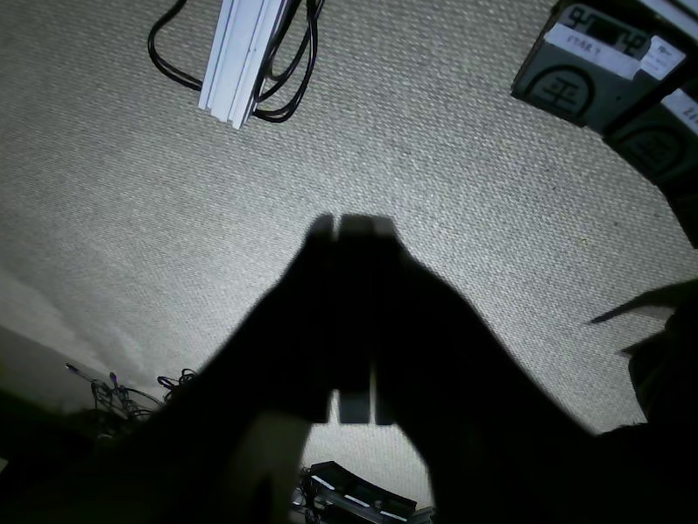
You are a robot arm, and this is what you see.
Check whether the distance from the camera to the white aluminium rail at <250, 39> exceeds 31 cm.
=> yes
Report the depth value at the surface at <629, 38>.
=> about 47.7 cm
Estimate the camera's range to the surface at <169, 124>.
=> about 73.9 cm
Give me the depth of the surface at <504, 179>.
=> about 65.2 cm
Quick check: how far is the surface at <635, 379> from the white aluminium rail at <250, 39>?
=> about 80.6 cm
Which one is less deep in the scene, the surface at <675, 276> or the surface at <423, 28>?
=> the surface at <423, 28>
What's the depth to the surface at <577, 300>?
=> about 77.0 cm
